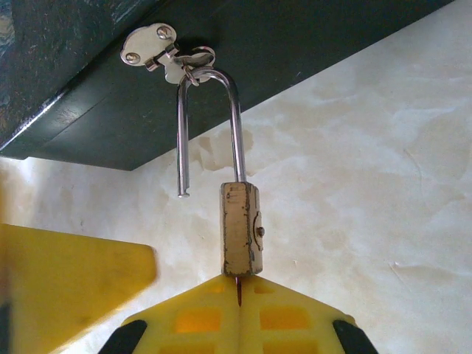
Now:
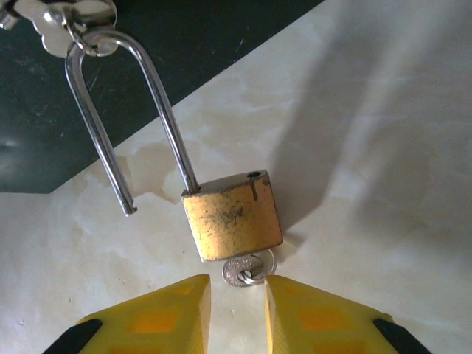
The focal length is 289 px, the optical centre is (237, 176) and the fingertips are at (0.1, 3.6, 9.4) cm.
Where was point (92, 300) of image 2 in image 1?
[175, 252]
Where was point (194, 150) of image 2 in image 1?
[269, 133]
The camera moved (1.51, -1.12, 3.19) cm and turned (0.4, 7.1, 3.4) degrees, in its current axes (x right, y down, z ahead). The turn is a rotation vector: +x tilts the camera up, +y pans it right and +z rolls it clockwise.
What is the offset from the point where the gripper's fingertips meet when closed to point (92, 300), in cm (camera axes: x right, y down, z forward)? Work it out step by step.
In image 1: (175, 252)
Lens distortion: small
Without the rotation = (175, 252) rotated by (-0.4, -7.1, -3.4) degrees = (141, 262)
Disparity in x = 141 - 92 = 49 px
Pixels from centre = 141 - 237 = -96 px
Depth = (focal length * move right - pixels from centre * move ahead) / disparity = (289 * 1.51 - (-96) * 3.19) / 49 = (436.39 - (-306.24)) / 49 = 742.63 / 49 = 15.2 cm
Right of the camera = (x - centre x) * depth / focal length = (92 - 237) * 15.2 / 289 = -7.6 cm
Down from the camera = (y - centre y) * depth / focal length = (300 - 176) * 15.2 / 289 = 6.5 cm
From the fingertips = (right, down, depth) - fingertips = (-7.6, 6.5, 15.2) - (0.1, 3.6, 9.4) = (-7.7, 2.9, 5.8) cm
Between the fingers? no
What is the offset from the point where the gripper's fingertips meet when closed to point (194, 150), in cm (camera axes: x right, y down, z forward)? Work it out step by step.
In image 1: (269, 133)
Lens distortion: small
Without the rotation = (269, 133) rotated by (-0.4, -7.1, -3.4) degrees = (231, 135)
Disparity in x = 231 - 194 = 37 px
Pixels from centre = 231 - 237 = -6 px
Depth = (focal length * move right - pixels from centre * move ahead) / disparity = (289 * 1.51 - (-6) * 3.19) / 37 = (436.39 - (-19.14)) / 37 = 455.53 / 37 = 12.3 cm
Right of the camera = (x - centre x) * depth / focal length = (194 - 237) * 12.3 / 289 = -1.8 cm
Down from the camera = (y - centre y) * depth / focal length = (150 - 176) * 12.3 / 289 = -1.1 cm
From the fingertips = (right, down, depth) - fingertips = (-1.8, -1.1, 12.3) - (0.1, 3.6, 9.4) = (-1.9, -4.7, 2.9) cm
Between the fingers? no
